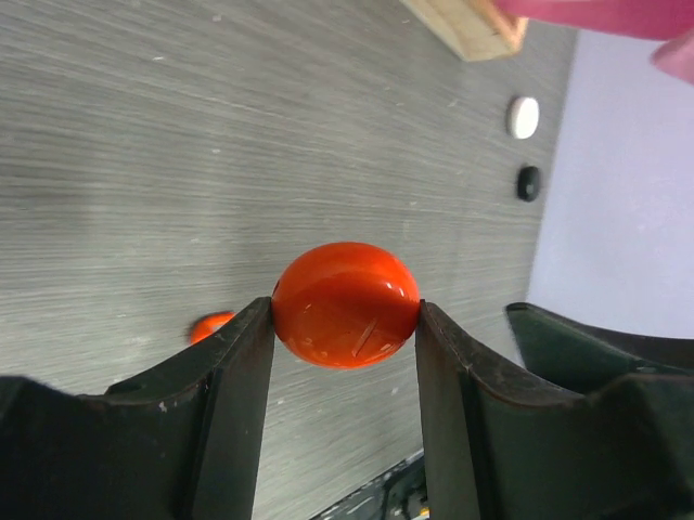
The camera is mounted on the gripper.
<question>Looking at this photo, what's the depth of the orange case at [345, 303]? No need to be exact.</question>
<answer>Around 13 centimetres</answer>
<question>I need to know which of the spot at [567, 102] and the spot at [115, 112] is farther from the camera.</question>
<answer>The spot at [567, 102]</answer>
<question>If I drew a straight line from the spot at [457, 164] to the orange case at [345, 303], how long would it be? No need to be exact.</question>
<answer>Around 36 centimetres</answer>
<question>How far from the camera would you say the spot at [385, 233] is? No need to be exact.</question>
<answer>Around 38 centimetres</answer>
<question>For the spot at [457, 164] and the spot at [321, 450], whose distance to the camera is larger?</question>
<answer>The spot at [457, 164]</answer>
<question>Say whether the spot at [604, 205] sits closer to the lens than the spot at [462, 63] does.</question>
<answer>No</answer>
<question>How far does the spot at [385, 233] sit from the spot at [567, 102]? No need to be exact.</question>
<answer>Around 48 centimetres</answer>
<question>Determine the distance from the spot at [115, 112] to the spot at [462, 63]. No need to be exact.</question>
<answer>Around 33 centimetres</answer>
